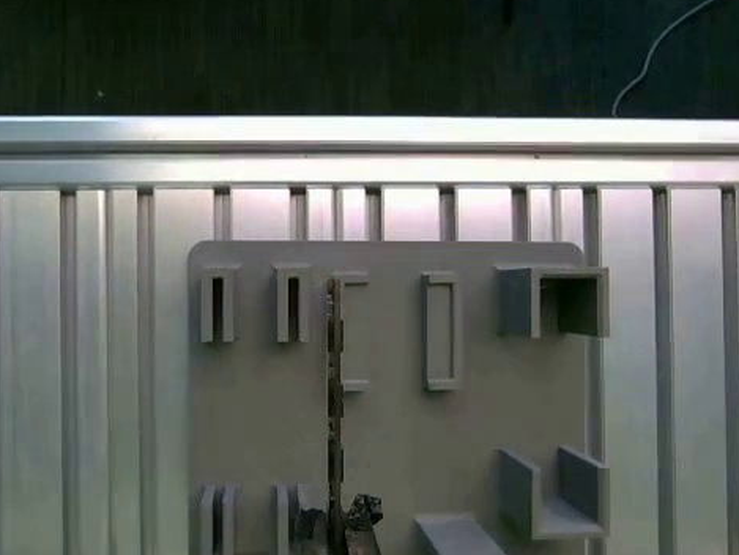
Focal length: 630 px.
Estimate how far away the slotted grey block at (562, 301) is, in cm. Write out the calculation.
Actual size: about 5.0 cm
Edge pixels: (498, 301), (607, 301)
Size in pixels = 607 - 498 = 109 px
Depth = focal length * actual size / size in pixels = 630 * 5.0 / 109 = 28.9 cm
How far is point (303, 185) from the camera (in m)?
0.33
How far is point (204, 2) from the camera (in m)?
1.14
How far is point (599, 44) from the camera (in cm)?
119.6
